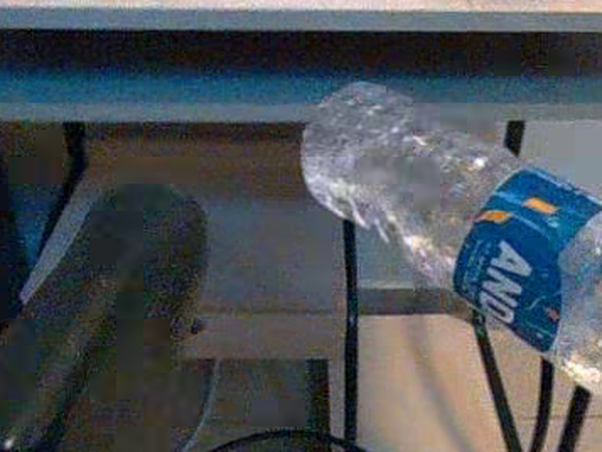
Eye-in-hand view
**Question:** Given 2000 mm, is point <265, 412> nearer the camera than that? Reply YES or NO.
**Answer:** YES

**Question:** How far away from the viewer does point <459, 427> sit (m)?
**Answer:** 0.891 m

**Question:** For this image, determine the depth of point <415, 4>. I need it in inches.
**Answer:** 15.7 in

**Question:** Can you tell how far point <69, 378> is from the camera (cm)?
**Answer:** 6.4 cm

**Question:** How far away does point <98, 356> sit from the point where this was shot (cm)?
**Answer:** 6.8 cm

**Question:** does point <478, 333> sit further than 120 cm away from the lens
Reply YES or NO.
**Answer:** NO

